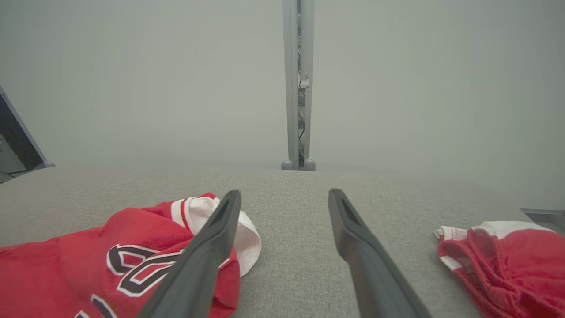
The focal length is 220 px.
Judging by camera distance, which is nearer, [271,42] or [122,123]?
[271,42]

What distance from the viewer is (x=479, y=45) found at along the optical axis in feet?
1.667

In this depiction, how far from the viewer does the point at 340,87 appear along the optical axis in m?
0.609

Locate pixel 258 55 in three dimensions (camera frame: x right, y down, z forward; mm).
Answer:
(-65, -325, 584)

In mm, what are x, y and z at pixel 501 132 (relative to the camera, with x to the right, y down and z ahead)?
(638, -128, 606)

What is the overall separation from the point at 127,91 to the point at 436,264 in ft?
2.849

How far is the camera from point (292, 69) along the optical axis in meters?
0.598

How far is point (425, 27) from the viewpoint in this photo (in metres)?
0.508

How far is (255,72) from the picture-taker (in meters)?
0.607

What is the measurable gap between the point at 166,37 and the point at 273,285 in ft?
2.229

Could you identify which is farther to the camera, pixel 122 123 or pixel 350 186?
pixel 122 123

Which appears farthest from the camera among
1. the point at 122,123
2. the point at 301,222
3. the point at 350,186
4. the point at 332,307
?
the point at 122,123

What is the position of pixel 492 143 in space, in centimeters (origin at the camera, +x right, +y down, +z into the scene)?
(63.0, -9.8, 62.8)

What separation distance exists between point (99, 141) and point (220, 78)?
0.547 m

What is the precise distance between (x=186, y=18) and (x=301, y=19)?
29.9 centimetres

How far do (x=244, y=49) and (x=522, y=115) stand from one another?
79.0 cm

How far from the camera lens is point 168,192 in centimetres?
37.4

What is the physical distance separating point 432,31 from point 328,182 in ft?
1.543

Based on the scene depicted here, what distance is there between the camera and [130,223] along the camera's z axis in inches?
7.59

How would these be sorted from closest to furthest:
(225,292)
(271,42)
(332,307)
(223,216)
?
(223,216) < (225,292) < (332,307) < (271,42)

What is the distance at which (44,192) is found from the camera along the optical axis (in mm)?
402

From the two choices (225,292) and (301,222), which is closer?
(225,292)

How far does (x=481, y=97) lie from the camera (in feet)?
1.862
